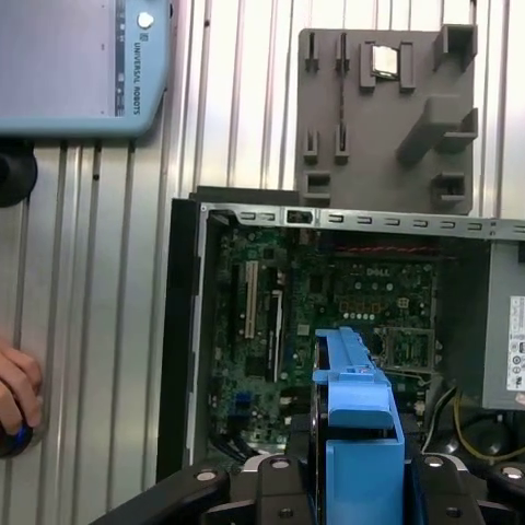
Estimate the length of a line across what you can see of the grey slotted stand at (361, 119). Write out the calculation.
Physical size ≈ 20.2 cm
Endpoints: (298, 119), (476, 119)
Size in the image = 476 - 298 = 178 px
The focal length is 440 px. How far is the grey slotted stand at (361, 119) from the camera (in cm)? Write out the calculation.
Distance = focal length · physical size / size in the image = 440 · 20.2 / 178 = 49.9 cm
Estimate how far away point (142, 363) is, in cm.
50.9
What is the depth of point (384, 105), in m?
0.509
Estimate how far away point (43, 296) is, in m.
0.508
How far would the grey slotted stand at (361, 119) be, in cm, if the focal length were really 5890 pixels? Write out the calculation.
Distance = focal length · physical size / size in the image = 5890 · 20.2 / 178 = 668.4 cm
